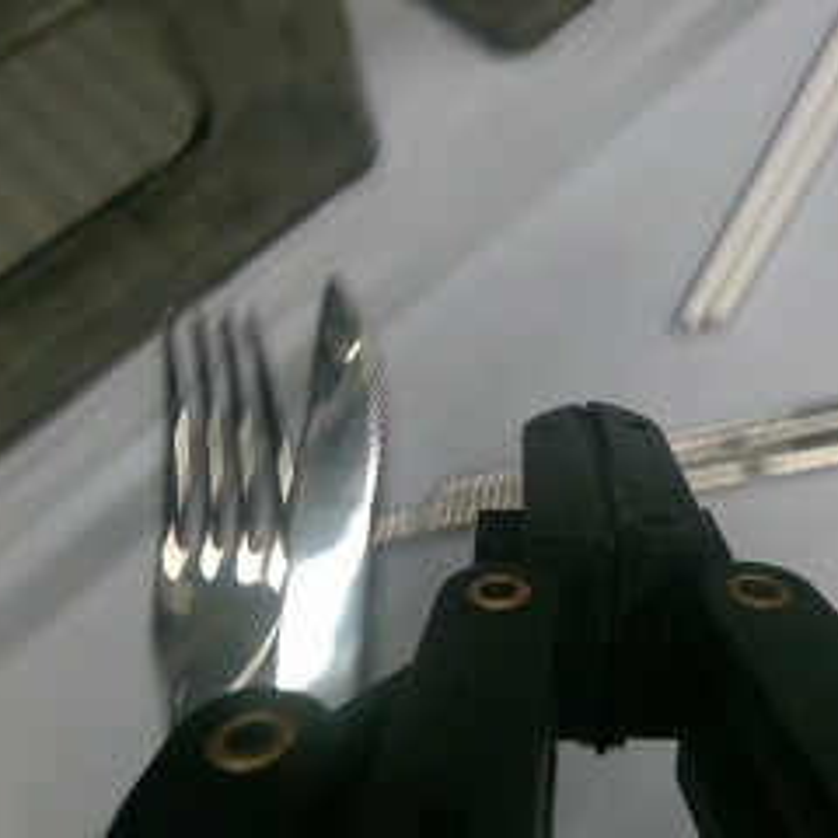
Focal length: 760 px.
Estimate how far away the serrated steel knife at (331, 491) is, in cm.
13.3
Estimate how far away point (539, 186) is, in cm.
16.1
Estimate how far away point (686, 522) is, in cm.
7.4
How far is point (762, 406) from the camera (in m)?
0.14
